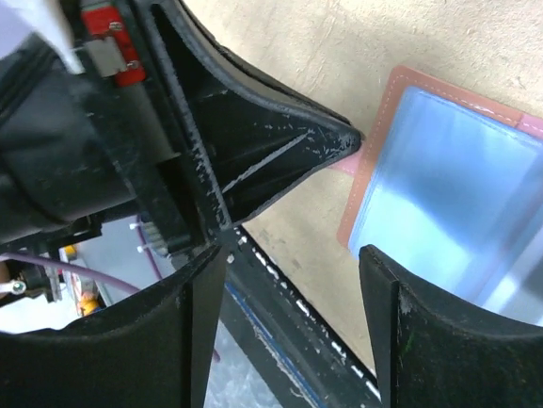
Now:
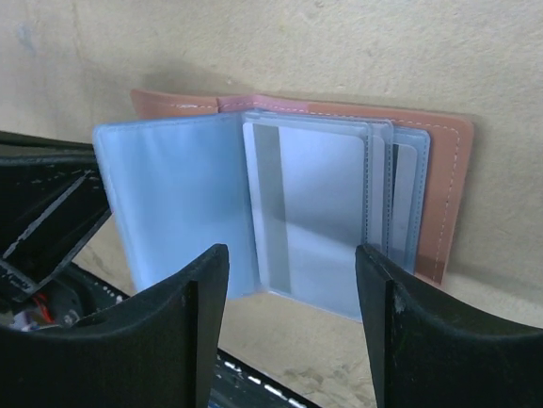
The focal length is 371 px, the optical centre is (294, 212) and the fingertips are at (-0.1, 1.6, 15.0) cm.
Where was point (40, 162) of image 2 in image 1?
[285, 111]
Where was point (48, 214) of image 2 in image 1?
[266, 162]
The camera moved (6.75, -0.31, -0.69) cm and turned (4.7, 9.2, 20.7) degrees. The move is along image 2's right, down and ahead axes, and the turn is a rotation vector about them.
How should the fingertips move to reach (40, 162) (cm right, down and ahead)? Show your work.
In image 1: (285, 111)
Lens distortion: small
With the camera's turn undone = (285, 111) rotated by (-4.7, -9.2, -20.7) degrees = (196, 161)
Parallax in x = 196 - 40 = 156 px
Pixels from centre = 196 - 294 = -98 px
Depth = (focal length * move right - pixels from centre * move ahead) / parallax = (371 * 6.75 - (-98) * (-0.69)) / 156 = (2504.25 - 67.62) / 156 = 2436.63 / 156 = 15.6 cm
Right of the camera = (x - centre x) * depth / focal length = (40 - 294) * 15.6 / 371 = -10.7 cm
Down from the camera = (y - centre y) * depth / focal length = (162 - 212) * 15.6 / 371 = -2.1 cm
From the fingertips = (right, down, depth) - fingertips = (-10.7, -2.1, 15.6) - (-0.1, 1.6, 15.0) = (-10.6, -3.7, 0.6) cm
Would closing now pinch that exact spot? no
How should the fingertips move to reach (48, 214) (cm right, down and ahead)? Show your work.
In image 1: (266, 162)
Lens distortion: small
With the camera's turn undone = (266, 162) rotated by (-4.7, -9.2, -20.7) degrees = (196, 215)
Parallax in x = 196 - 48 = 148 px
Pixels from centre = 196 - 294 = -98 px
Depth = (focal length * move right - pixels from centre * move ahead) / parallax = (371 * 6.75 - (-98) * (-0.69)) / 148 = (2504.25 - 67.62) / 148 = 2436.63 / 148 = 16.5 cm
Right of the camera = (x - centre x) * depth / focal length = (48 - 294) * 16.5 / 371 = -10.9 cm
Down from the camera = (y - centre y) * depth / focal length = (214 - 212) * 16.5 / 371 = 0.1 cm
From the fingertips = (right, down, depth) - fingertips = (-10.9, 0.1, 16.5) - (-0.1, 1.6, 15.0) = (-10.8, -1.5, 1.5) cm
Would closing now pinch that exact spot? no
